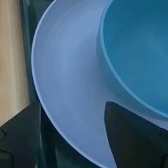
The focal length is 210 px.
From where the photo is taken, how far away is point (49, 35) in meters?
0.244

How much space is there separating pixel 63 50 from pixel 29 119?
185 millimetres

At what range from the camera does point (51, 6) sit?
243 mm

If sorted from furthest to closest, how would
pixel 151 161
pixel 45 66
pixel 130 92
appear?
pixel 45 66, pixel 130 92, pixel 151 161

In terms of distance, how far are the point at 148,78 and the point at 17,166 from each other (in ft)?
0.746

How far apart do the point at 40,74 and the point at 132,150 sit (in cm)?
16.1

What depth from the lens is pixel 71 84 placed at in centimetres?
24.7

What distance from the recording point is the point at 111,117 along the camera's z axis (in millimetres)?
98

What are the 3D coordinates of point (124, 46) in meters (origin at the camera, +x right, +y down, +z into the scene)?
(0.049, -0.047, 0.269)

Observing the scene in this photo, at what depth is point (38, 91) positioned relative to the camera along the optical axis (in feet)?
0.686

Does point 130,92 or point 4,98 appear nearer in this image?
point 130,92

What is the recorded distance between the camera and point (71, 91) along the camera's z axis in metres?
0.244

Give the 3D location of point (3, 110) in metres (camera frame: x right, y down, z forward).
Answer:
(-0.091, 0.030, 0.225)

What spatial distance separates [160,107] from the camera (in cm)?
25.0

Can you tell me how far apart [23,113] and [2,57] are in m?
0.182

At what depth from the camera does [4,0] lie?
10.76 inches

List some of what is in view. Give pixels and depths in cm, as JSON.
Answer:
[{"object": "plate", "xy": [65, 85], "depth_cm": 24.3}]

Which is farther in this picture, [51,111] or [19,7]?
[19,7]
